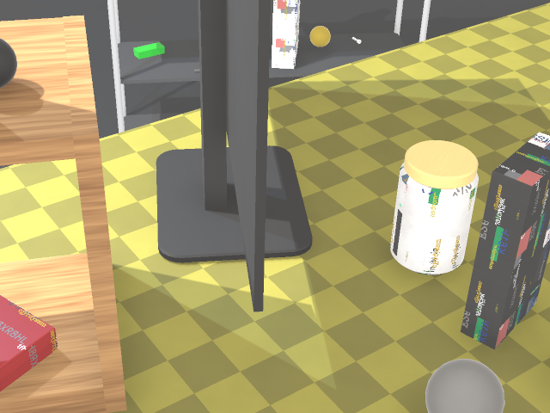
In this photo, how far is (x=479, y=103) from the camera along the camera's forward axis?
4.148ft

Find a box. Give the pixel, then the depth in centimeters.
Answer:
(510,244), 78.9 centimeters

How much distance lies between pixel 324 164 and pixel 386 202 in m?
0.11

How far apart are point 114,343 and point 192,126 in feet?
1.66

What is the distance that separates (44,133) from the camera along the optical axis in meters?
0.62

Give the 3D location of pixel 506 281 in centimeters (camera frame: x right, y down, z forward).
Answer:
(21.1, 6.9, 81.1)

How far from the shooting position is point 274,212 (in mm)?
1018

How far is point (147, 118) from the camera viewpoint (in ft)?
8.35

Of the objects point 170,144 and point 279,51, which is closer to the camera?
point 170,144

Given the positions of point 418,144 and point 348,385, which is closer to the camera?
point 348,385

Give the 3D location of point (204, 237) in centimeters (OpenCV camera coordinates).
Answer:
(-7.8, 3.4, 97.6)

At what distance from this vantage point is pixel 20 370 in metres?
0.79

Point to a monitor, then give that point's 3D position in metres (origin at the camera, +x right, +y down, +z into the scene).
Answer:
(243, 119), at (-0.026, -0.074, 0.749)

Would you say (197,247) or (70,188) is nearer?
(197,247)

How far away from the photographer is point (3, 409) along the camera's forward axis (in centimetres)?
75.8

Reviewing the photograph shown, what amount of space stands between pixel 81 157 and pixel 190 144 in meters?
0.53

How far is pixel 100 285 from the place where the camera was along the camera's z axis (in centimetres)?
69.8

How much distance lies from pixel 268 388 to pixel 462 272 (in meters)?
0.27

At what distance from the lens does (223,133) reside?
962 mm

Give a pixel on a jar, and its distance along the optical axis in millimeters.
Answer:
(434, 206), 891 millimeters
